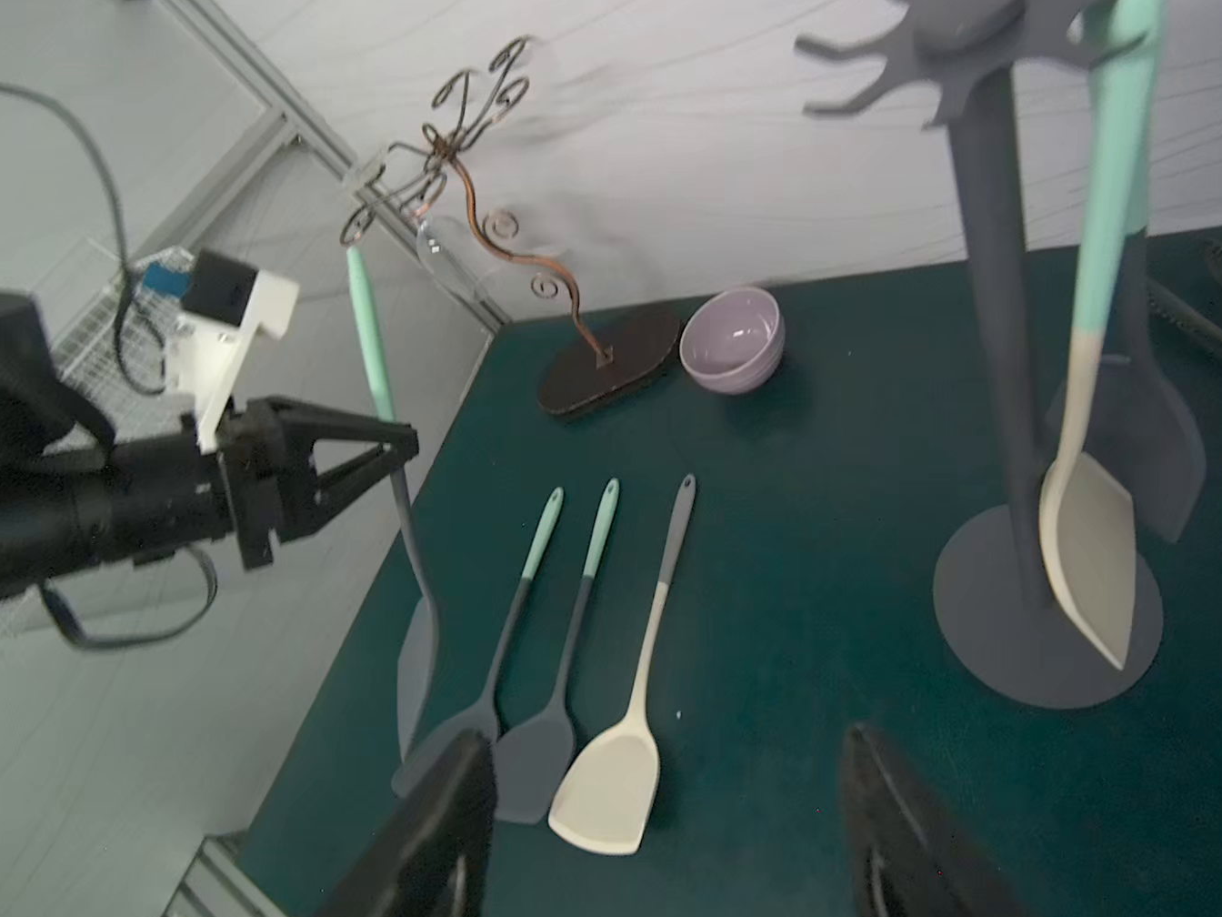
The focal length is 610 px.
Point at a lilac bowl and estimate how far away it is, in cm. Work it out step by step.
Location: (731, 343)
Edges: (696, 380), (775, 301)
Size in the image = sqrt((775 - 696)^2 + (380 - 301)^2) = 112 px
Real size ≈ 11.5 cm
Depth = focal length * real size / size in the image = 610 * 11.5 / 112 = 62.6 cm
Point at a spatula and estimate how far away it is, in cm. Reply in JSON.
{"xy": [604, 798], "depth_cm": 49.9}
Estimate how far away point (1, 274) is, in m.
0.57
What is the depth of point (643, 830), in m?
0.47
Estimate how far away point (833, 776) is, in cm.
44.7
